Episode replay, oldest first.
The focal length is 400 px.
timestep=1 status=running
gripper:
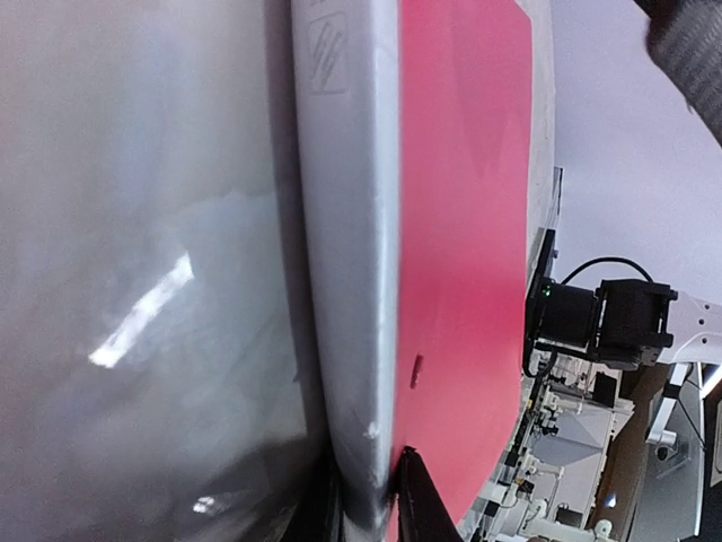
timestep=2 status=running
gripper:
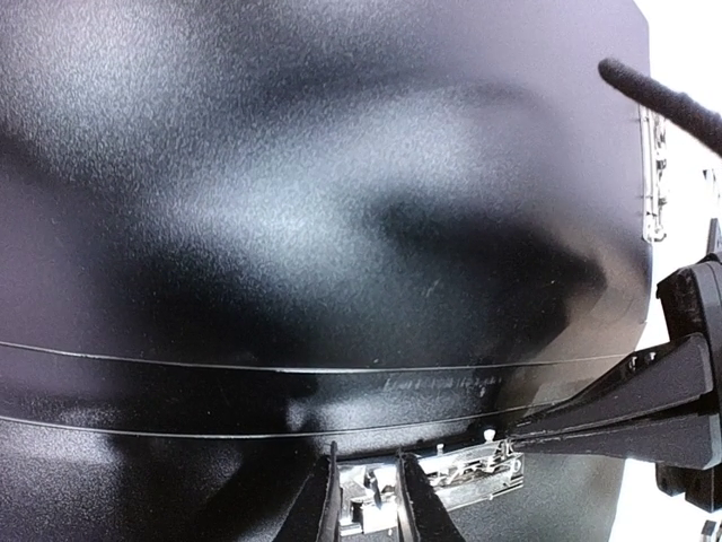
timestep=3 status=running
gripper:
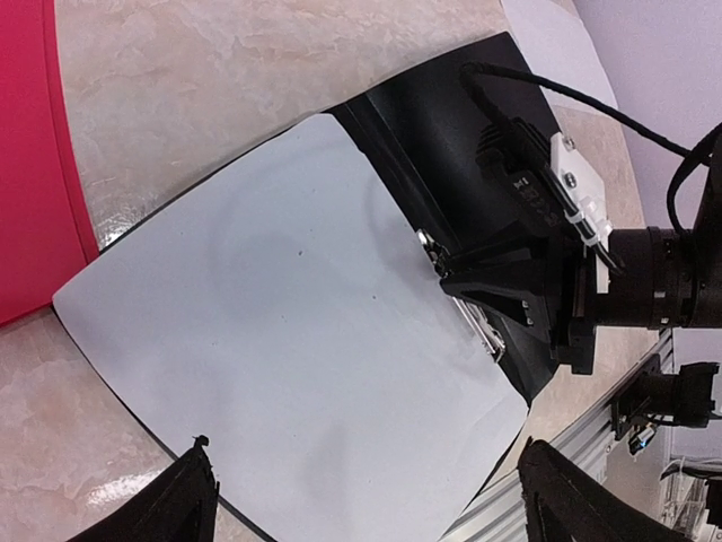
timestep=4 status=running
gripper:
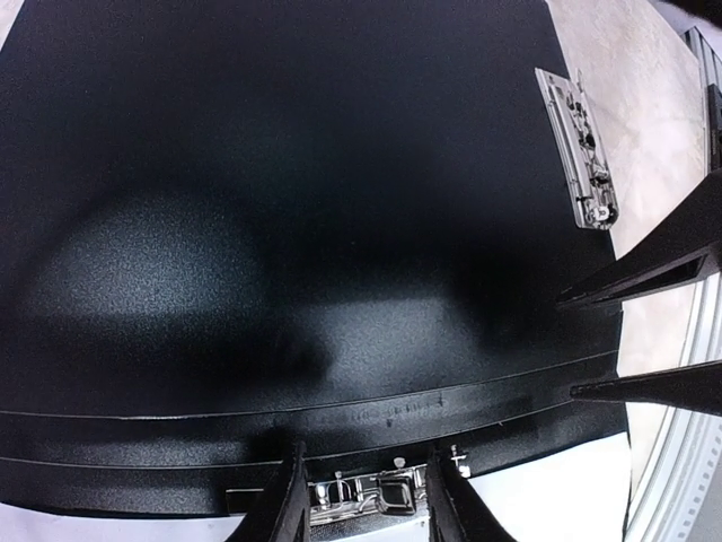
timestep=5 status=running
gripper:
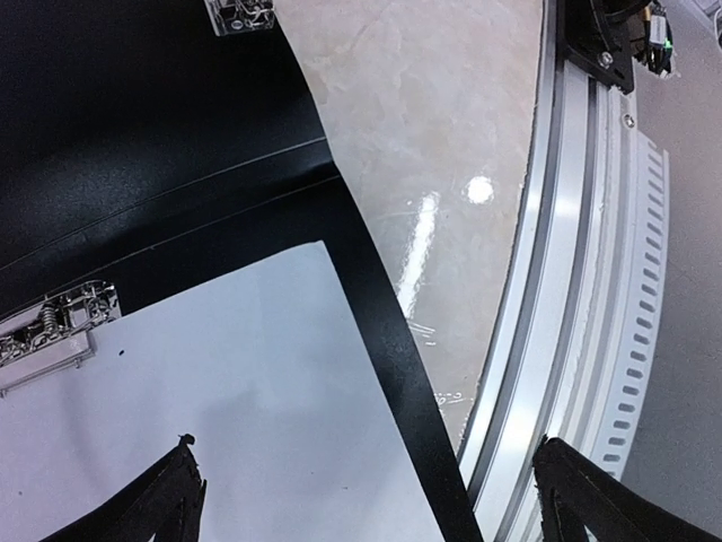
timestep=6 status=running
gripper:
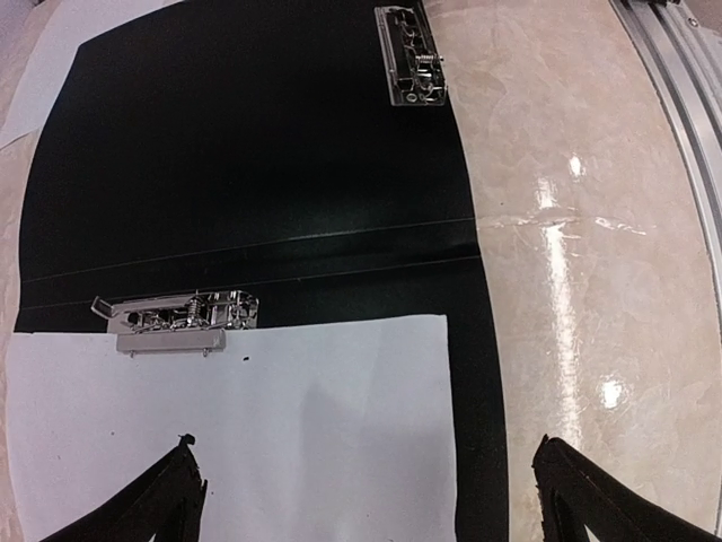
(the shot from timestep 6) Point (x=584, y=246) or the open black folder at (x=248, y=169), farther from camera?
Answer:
The open black folder at (x=248, y=169).
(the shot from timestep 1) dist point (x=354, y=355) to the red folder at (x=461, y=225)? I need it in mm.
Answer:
Around 70 millimeters.
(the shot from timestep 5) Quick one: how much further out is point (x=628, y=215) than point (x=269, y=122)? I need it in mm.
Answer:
Around 45 millimeters.
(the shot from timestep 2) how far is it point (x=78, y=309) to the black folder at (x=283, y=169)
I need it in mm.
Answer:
Around 63 millimeters.
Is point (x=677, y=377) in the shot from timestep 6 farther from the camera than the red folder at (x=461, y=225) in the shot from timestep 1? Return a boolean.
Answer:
True
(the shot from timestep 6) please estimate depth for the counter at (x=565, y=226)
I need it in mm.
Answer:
Around 185 millimeters.
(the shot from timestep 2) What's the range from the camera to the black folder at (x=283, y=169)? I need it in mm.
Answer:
Around 102 millimeters.
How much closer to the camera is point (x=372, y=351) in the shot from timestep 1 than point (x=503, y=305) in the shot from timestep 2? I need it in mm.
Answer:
79 millimeters.
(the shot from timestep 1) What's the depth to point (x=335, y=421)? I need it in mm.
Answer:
Around 73 millimeters.
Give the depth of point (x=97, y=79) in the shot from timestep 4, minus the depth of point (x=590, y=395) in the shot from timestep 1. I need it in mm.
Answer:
-3068 millimeters.
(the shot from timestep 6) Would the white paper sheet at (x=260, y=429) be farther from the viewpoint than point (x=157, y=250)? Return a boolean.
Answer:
False
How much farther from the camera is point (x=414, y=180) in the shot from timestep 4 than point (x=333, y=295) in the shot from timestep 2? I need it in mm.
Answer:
53 millimeters.
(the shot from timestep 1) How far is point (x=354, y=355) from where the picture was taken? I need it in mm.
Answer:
Around 63 millimeters.
